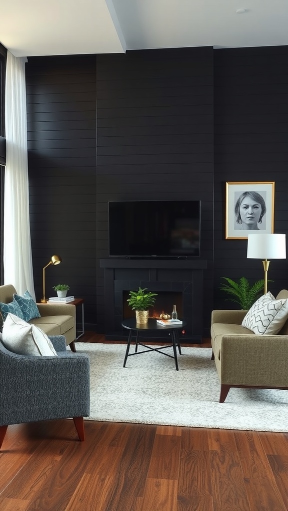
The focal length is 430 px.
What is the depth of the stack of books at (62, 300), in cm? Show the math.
Opposite edges: (48, 301), (74, 299)
True span ≈ 34.2 cm
Apparent span = √((74 − 48)² + (301 − 299)²) = 26 px
Depth = focal length × true span ÷ apparent span = 430 × 34.2 ÷ 26 = 565.6 cm
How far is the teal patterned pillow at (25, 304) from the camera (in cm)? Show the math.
Opposite edges: (14, 294), (30, 321)
True span ≈ 33.3 cm
Apparent span = √((30 − 14)² + (321 − 294)²) = 31 px
Depth = focal length × true span ÷ apparent span = 430 × 33.3 ÷ 31 = 461.9 cm
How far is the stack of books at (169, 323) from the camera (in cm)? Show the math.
Opposite edges: (156, 322), (182, 322)
True span ≈ 26.6 cm
Apparent span = 182 − 156 = 26 px
Depth = focal length × true span ÷ apparent span = 430 × 26.6 ÷ 26 = 439.9 cm
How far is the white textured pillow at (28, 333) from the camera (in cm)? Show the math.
Opposite edges: (2, 328), (57, 355)
True span ≈ 39.9 cm
Apparent span = √((57 − 2)² + (355 − 328)²) = 61 px
Depth = focal length × true span ÷ apparent span = 430 × 39.9 ÷ 61 = 281.3 cm
